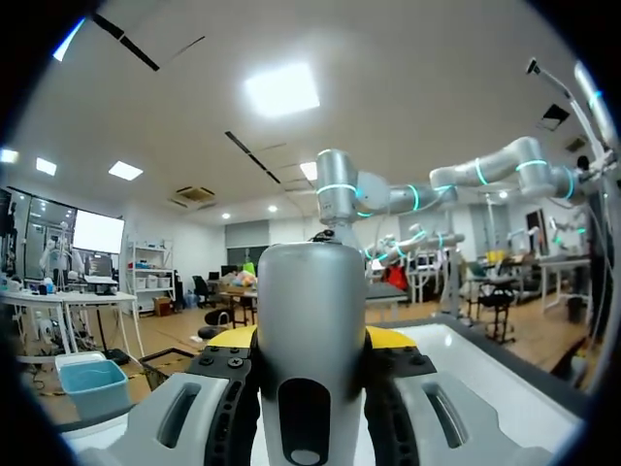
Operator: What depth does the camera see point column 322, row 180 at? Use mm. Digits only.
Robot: 490
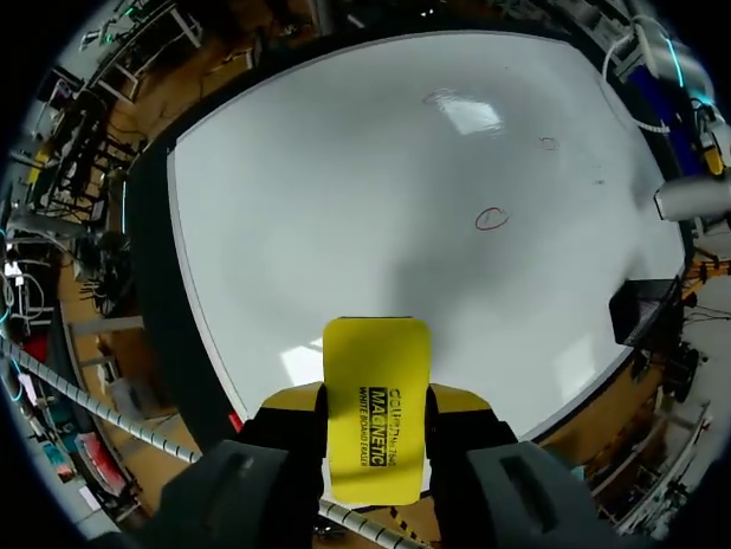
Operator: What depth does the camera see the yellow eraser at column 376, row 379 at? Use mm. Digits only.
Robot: 93
